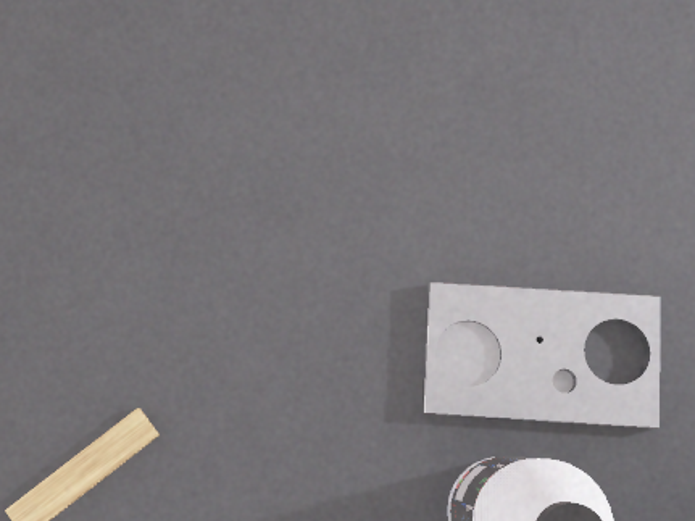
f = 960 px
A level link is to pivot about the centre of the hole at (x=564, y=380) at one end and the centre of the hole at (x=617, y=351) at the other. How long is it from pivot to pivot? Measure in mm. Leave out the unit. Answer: 38
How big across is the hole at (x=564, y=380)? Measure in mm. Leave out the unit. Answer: 15
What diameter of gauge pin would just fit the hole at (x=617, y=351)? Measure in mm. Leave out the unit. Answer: 41
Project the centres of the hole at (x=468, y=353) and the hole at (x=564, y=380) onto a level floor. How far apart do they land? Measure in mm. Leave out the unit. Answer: 62
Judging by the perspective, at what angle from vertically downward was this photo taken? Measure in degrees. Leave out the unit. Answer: 11
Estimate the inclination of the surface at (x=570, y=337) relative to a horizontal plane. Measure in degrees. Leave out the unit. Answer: 0
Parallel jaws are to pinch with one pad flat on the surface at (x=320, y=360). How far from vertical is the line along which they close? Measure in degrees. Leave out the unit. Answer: 0
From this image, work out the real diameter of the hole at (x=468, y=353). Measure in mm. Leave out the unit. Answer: 41
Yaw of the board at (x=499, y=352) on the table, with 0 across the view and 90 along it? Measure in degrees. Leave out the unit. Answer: 3
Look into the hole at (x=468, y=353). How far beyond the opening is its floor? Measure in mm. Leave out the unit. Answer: 5
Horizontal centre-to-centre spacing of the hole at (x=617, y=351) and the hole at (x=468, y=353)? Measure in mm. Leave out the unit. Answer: 93
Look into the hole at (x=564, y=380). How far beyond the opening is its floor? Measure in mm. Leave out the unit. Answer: 9
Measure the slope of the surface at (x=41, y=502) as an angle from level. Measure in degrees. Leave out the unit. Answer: 0
